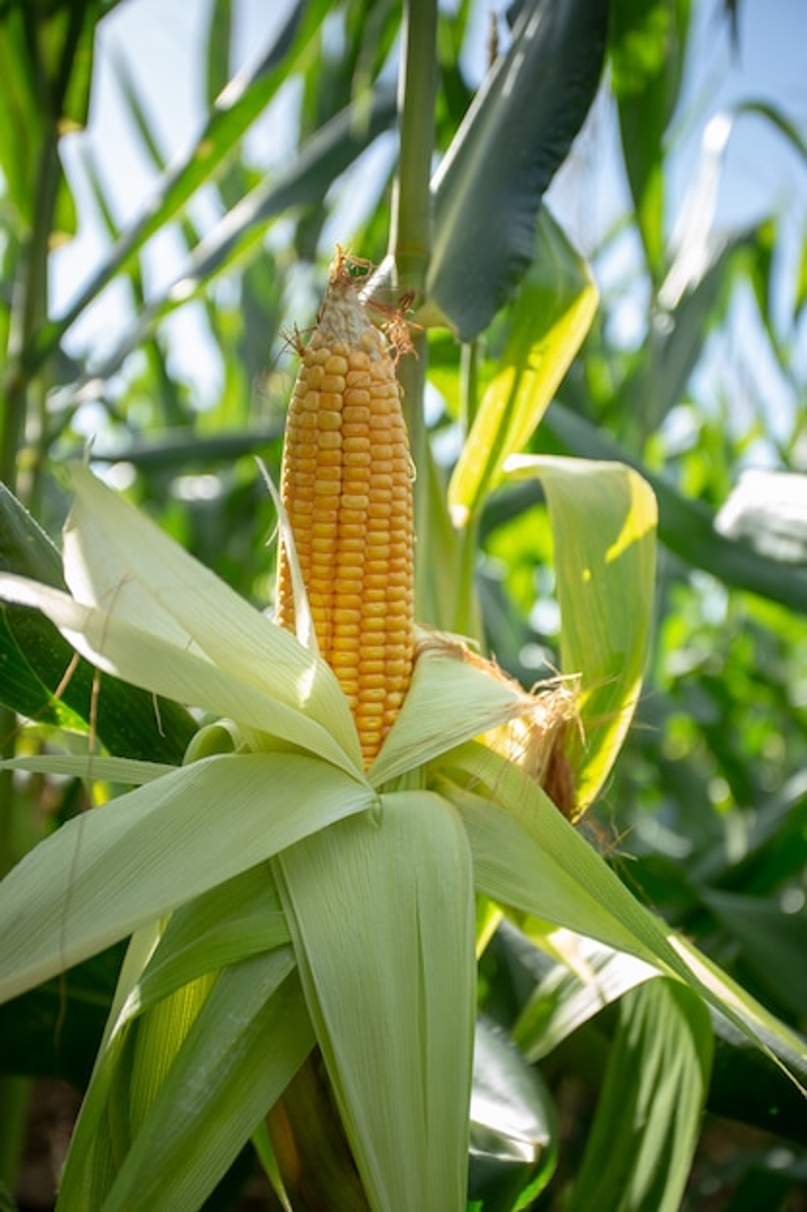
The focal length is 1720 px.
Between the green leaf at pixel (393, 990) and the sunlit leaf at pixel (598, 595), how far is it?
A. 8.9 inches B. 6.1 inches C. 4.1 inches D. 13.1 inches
A
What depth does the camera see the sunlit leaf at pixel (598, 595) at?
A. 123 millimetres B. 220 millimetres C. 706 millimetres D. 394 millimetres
C
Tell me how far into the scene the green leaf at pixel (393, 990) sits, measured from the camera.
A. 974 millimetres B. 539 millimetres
B
